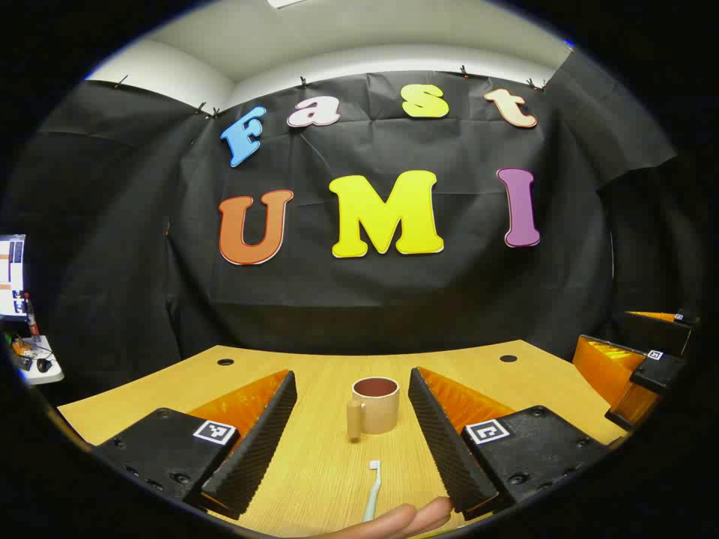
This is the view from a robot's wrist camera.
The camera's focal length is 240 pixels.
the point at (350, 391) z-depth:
17.8 inches
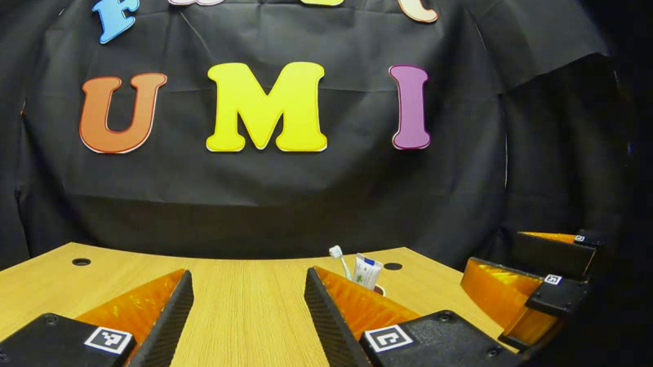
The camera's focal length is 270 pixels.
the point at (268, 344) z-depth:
12.8 inches
